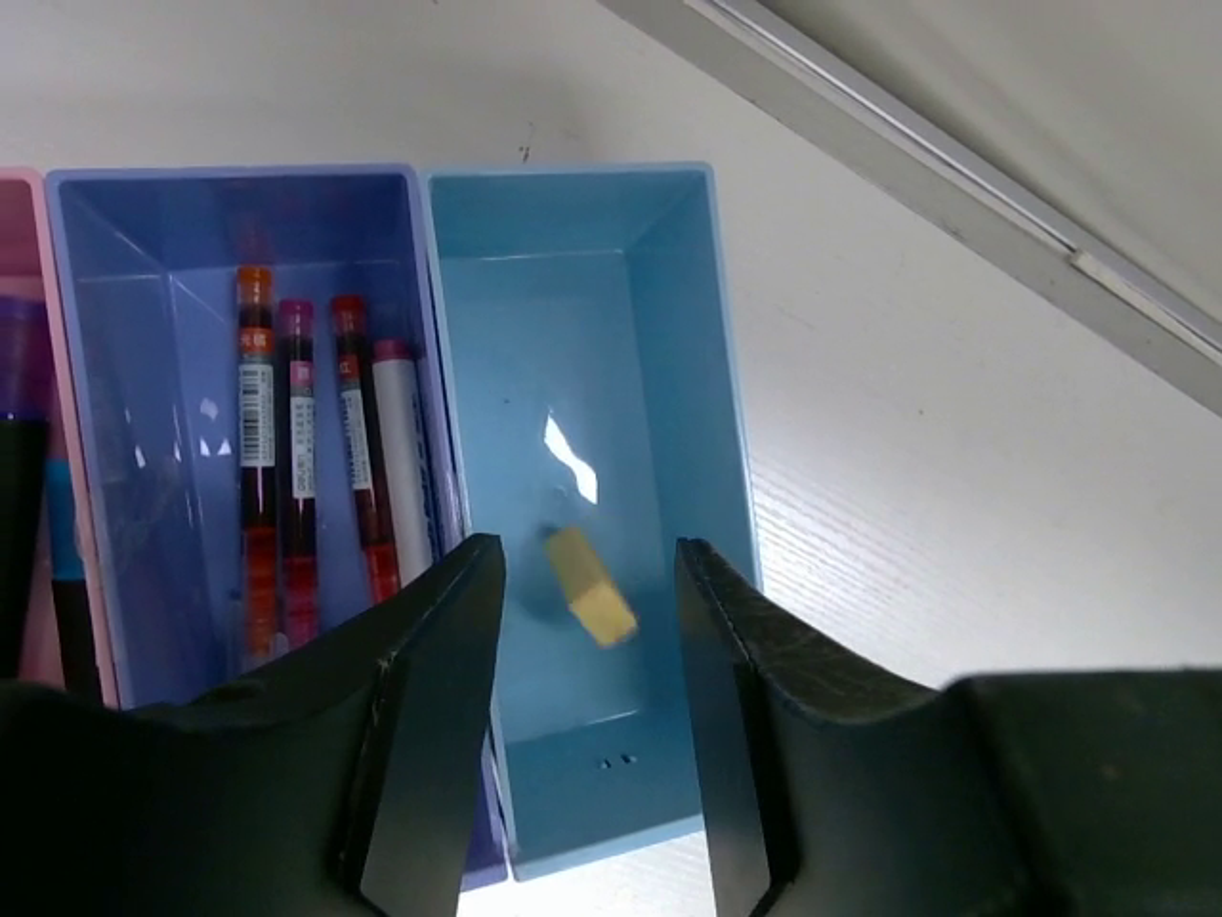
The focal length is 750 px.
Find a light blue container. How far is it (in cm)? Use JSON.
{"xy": [659, 342], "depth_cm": 23.5}
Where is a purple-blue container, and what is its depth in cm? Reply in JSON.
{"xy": [132, 323], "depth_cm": 18.5}
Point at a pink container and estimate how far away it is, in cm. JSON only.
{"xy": [18, 289], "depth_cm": 20.6}
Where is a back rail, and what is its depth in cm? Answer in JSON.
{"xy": [953, 172], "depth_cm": 30.9}
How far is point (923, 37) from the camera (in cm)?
28.0
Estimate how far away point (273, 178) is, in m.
0.16
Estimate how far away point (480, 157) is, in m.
0.25
